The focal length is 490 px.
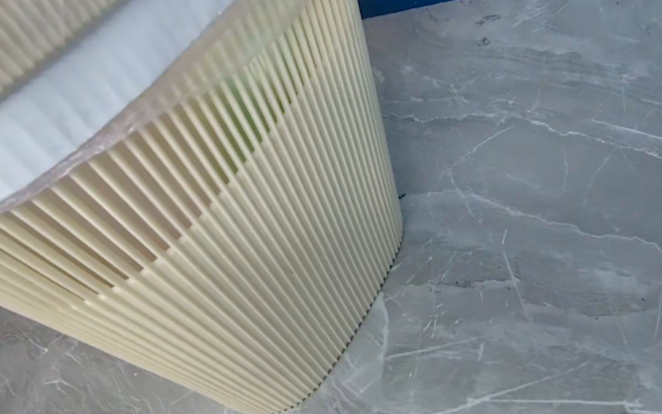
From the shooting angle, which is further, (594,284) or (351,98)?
(594,284)

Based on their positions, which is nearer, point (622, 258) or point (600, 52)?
point (622, 258)

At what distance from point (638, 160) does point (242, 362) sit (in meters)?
0.319

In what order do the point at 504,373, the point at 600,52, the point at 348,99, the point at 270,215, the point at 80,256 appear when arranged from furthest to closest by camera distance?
the point at 600,52, the point at 504,373, the point at 348,99, the point at 270,215, the point at 80,256

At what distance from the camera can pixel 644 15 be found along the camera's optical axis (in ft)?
1.440

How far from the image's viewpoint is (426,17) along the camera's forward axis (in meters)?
0.535

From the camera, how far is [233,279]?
0.230 metres

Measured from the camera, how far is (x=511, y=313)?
0.338 metres

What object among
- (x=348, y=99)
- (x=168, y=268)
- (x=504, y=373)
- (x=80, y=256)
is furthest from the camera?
(x=504, y=373)

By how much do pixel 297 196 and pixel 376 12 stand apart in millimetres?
404

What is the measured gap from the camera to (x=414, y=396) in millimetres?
331

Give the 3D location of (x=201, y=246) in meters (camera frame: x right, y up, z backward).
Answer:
(-0.052, -0.014, -0.204)

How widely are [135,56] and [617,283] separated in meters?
0.322

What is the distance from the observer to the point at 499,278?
35.4cm

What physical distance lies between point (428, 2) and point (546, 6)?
0.139 m

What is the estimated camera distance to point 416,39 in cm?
52.0

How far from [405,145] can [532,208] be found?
0.411ft

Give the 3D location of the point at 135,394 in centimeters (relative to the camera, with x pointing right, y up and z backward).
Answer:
(-14.7, -13.2, -39.9)

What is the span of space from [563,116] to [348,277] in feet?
0.769

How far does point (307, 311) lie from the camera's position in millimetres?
299

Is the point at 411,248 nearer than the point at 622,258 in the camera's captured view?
No

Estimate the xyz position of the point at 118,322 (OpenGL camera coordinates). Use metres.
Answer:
(-0.085, -0.042, -0.209)

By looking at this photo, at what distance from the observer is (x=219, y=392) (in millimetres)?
298
